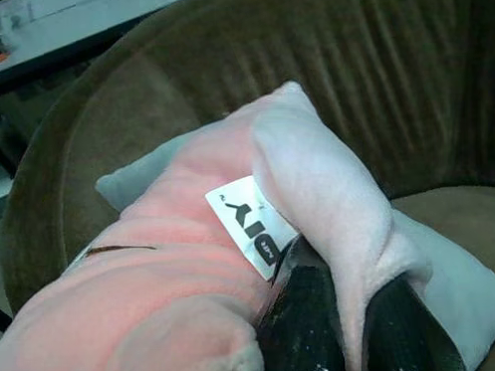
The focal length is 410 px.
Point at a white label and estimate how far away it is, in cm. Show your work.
Pixel: (248, 225)
Opposite edges: (233, 241), (274, 208)
Size in pixels = √((274 - 233)² + (241 - 208)²) = 53 px
True size ≈ 1.4 cm
Distance from the camera = focal length · true size / size in pixels = 410 · 1.4 / 53 = 10.8 cm
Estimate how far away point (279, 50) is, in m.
0.590
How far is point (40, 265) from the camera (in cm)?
42.6
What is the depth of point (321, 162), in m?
0.098
